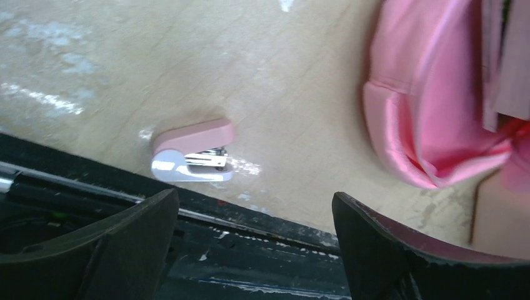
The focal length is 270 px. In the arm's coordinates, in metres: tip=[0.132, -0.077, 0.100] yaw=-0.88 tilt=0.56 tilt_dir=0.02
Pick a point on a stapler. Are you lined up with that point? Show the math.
Stapler: at (190, 155)
Where the gripper would land: (223, 146)
Offset right in the picture ≈ -0.026 m
Offset up in the picture ≈ -0.005 m
Picture right, in the arm's axes = (cos(yaw), sin(yaw)) = (cos(-0.88), sin(-0.88)) = (0.637, -0.771)
Picture up, in the arm's axes = (-sin(yaw), cos(yaw)) = (0.771, 0.637)
Move = offset right × picture right + offset up × picture up = -0.026 × (0.637, -0.771) + (-0.005) × (0.771, 0.637) = (-0.020, 0.017) m
New position = tip + move = (0.132, -0.077) + (-0.020, 0.017) = (0.112, -0.060) m
Length of the move = √((-0.020)² + 0.017²) = 0.026 m
Lined up (within 0.02 m)? 0.026 ≥ 0.02, so no
